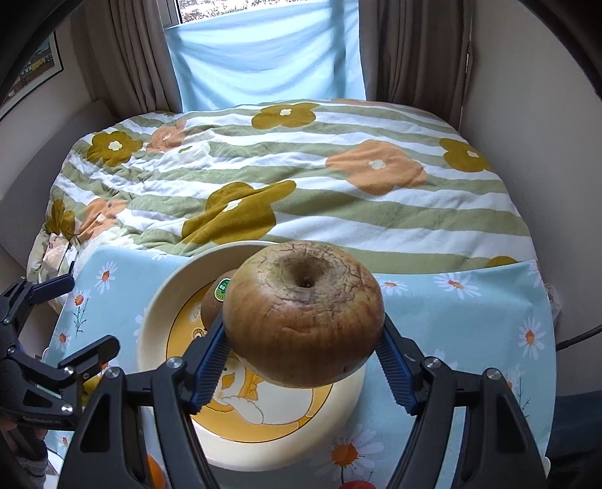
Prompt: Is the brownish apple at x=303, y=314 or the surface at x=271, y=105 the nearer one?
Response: Pretty sure it's the brownish apple at x=303, y=314.

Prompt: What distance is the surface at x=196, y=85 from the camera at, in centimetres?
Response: Looks like 101.7 cm.

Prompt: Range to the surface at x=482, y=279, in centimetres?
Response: Maybe 22.0 cm.

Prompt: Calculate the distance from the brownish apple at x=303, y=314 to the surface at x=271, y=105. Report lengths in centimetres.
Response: Looks like 106.4 cm.

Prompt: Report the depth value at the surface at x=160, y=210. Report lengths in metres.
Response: Depth: 0.592 m.

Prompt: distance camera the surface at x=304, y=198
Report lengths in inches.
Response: I'd say 20.0 in.

